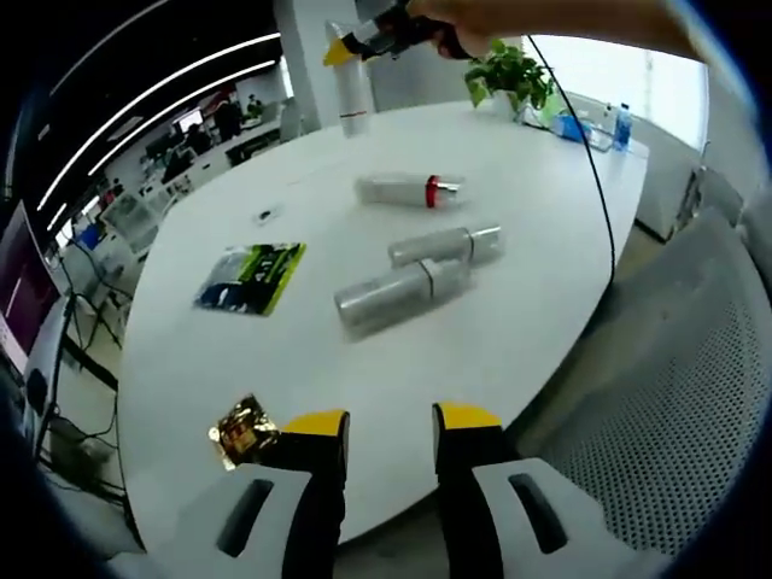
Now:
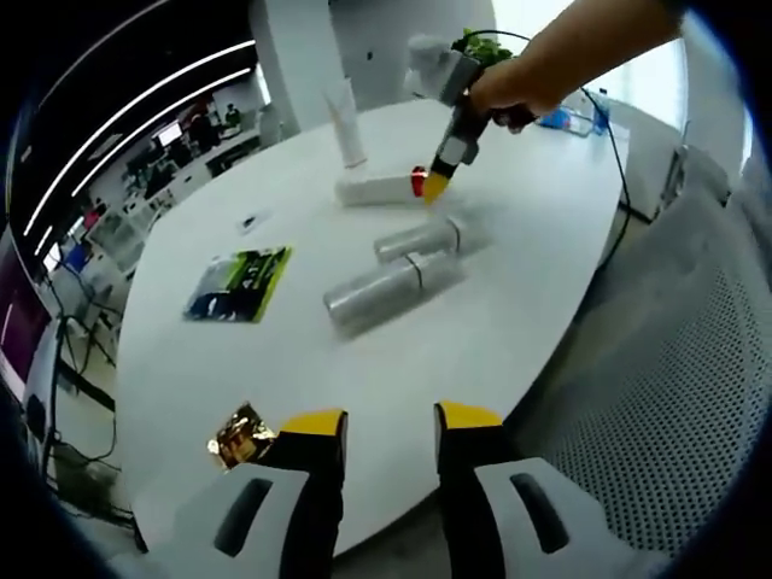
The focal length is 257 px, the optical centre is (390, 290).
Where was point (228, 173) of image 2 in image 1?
[245, 164]
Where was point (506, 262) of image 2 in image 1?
[517, 274]
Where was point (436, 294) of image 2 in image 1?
[447, 302]
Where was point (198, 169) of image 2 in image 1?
[217, 157]
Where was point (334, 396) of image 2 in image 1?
[339, 394]
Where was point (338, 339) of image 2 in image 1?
[346, 338]
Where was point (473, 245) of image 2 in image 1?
[486, 255]
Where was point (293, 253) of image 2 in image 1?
[306, 251]
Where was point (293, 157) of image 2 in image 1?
[312, 153]
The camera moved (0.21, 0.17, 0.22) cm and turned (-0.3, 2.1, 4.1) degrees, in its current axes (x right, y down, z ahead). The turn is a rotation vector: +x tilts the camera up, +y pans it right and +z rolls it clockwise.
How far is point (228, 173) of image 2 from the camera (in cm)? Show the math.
Match in image 1: (245, 164)
Lens distortion: too large to triangulate
Estimated depth ≈ 78.4 cm
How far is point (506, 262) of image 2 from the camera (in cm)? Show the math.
Match in image 1: (517, 274)
Lens distortion: too large to triangulate
Estimated depth ≈ 24.1 cm
